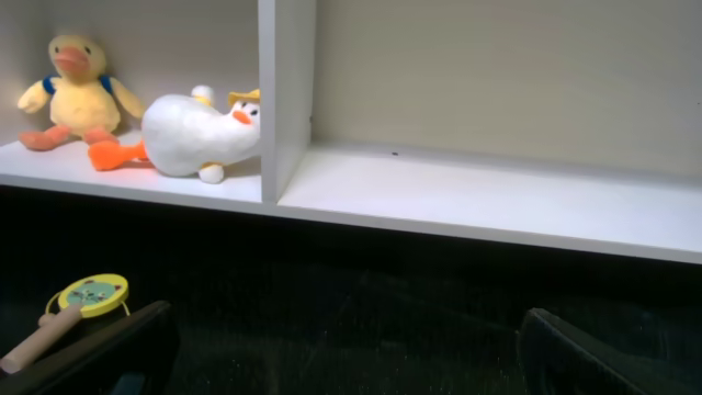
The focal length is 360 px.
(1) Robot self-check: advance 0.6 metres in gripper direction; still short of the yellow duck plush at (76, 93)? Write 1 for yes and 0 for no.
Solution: 0
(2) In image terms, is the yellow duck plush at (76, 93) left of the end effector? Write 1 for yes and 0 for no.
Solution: 1
